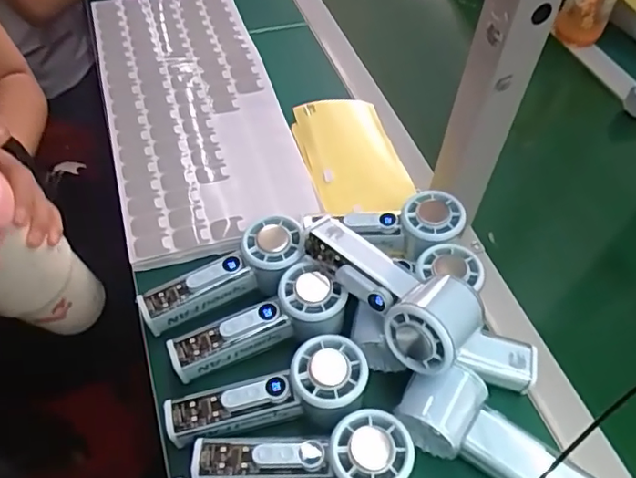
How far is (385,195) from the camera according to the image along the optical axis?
640mm

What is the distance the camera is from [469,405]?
1.379ft

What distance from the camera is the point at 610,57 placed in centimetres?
84.7

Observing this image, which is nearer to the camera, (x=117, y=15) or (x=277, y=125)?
(x=277, y=125)

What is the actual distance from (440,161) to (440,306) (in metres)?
0.172

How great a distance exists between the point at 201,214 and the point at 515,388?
332 mm

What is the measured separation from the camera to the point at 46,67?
3.549ft

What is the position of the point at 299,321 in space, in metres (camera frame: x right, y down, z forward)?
(-0.015, 0.067, 0.457)

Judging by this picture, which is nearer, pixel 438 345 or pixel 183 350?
pixel 438 345

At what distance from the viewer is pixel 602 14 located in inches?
30.88

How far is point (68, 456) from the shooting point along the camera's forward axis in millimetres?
959

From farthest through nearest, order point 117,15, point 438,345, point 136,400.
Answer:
1. point 136,400
2. point 117,15
3. point 438,345

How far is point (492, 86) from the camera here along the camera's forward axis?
43.8cm

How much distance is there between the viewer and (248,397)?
418 mm

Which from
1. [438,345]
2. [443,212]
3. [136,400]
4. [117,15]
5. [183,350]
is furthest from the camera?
[136,400]

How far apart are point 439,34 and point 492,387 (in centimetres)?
106.8

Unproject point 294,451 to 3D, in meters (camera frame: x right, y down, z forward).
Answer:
(-0.016, 0.148, 0.396)

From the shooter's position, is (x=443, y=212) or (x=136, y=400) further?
(x=136, y=400)

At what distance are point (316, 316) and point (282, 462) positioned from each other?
0.375 ft

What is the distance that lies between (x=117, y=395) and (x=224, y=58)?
735 millimetres

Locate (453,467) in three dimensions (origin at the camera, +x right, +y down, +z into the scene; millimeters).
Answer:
(106, 178, 441)

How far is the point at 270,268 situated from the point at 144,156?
0.233m

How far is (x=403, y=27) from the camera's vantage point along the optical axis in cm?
130.5
